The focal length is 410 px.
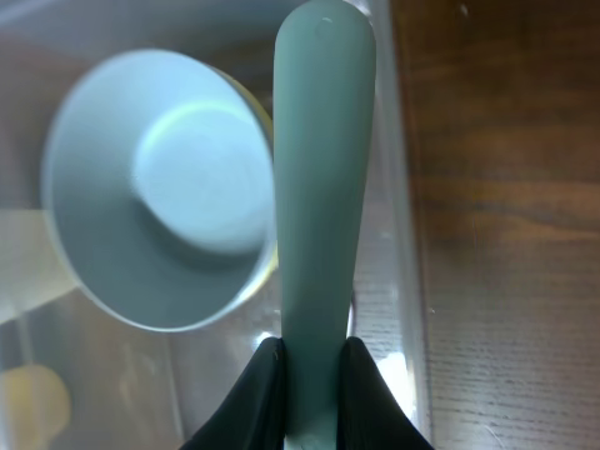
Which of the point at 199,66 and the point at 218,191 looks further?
the point at 218,191

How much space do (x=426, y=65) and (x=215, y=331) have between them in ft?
0.62

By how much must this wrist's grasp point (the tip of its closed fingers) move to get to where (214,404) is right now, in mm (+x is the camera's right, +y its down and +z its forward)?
(-56, 79, 163)

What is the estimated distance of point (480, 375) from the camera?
0.20 m

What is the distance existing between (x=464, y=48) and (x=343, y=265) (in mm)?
149

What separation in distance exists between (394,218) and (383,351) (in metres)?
0.07

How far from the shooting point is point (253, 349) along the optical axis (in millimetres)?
242

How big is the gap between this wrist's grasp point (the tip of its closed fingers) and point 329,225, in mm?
40

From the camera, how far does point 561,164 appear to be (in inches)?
6.77

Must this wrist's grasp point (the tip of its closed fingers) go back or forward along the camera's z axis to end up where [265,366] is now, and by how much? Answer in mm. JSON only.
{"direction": "back", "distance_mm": 22}

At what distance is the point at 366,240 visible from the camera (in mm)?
207

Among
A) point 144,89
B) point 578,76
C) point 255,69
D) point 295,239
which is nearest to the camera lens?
point 295,239

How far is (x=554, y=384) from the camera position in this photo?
0.18 meters

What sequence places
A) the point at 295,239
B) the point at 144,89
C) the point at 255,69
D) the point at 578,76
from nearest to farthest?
the point at 295,239 < the point at 578,76 < the point at 144,89 < the point at 255,69

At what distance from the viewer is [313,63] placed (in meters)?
0.07

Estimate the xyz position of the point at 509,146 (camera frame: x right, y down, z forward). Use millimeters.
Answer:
(94, -35, 179)

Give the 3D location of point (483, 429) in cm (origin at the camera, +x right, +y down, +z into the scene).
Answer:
(9.1, 10.2, 19.9)

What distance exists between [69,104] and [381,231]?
159 millimetres

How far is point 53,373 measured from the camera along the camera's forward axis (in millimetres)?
301

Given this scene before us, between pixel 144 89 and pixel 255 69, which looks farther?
pixel 255 69

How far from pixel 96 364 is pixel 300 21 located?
0.985 ft

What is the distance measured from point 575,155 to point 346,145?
0.489 feet

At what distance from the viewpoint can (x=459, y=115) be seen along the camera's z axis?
0.18 m

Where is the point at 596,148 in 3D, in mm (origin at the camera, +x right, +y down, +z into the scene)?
(125, -32, 166)

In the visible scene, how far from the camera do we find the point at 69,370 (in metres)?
0.30

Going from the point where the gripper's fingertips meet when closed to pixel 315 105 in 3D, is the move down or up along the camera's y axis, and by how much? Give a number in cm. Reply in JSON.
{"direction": "up", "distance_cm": 5.4}

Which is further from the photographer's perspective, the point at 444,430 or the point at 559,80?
the point at 444,430
